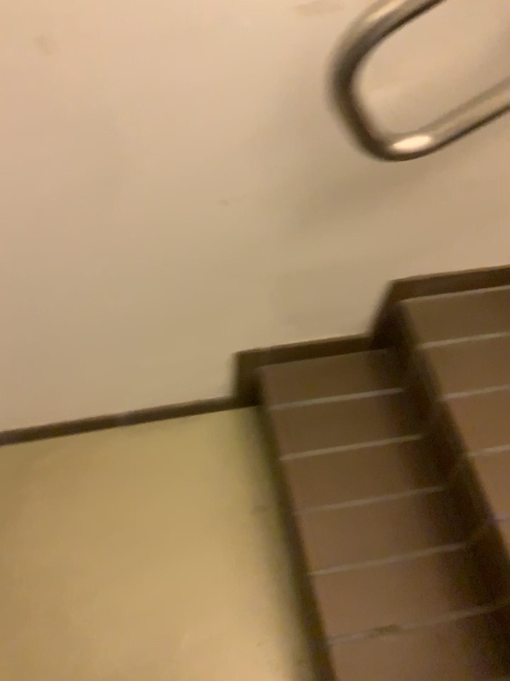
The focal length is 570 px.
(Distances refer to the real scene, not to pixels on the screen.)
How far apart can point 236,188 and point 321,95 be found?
175 millimetres

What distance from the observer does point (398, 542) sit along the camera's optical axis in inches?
40.4

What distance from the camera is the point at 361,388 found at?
1.20 meters

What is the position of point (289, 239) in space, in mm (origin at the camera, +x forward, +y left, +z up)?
(911, -57, 150)

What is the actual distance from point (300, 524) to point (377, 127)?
2.26ft

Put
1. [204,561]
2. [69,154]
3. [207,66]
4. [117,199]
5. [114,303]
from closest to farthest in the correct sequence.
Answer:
1. [207,66]
2. [69,154]
3. [117,199]
4. [114,303]
5. [204,561]

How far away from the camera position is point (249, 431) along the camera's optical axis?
1.33 m

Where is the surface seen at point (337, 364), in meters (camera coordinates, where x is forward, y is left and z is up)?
(1.22, -0.18, -0.07)

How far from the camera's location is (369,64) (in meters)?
0.69

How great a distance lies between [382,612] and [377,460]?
267mm

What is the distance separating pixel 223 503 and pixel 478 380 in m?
0.59

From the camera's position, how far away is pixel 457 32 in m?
0.66

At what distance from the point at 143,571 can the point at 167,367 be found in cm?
41

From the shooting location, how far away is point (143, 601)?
111 centimetres

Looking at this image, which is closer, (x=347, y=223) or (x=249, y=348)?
(x=347, y=223)

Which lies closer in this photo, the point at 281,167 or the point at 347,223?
the point at 281,167

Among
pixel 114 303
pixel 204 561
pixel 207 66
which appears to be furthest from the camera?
pixel 204 561

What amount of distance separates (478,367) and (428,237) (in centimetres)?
25

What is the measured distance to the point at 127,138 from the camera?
0.69 m

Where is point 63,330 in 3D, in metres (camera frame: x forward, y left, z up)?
(0.98, 0.33, 0.01)

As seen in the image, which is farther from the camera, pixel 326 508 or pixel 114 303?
pixel 326 508

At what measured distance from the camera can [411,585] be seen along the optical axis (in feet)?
3.24

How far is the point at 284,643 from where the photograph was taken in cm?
108
